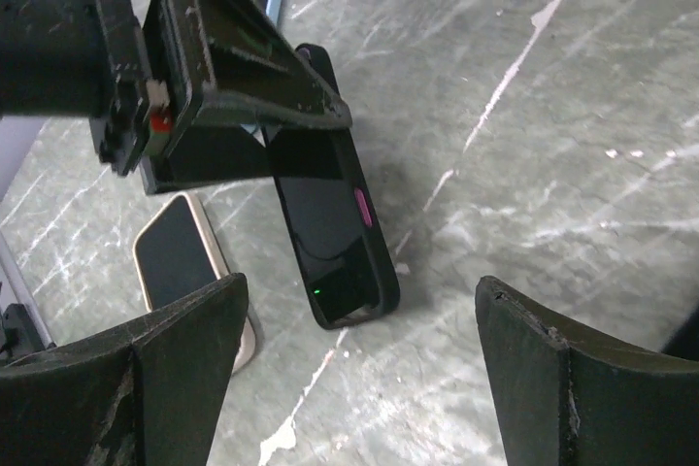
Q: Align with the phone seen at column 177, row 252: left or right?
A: left
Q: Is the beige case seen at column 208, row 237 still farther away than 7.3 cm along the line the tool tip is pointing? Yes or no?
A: yes
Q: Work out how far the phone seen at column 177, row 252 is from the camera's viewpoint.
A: approximately 32.0 cm
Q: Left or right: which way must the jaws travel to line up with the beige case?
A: left
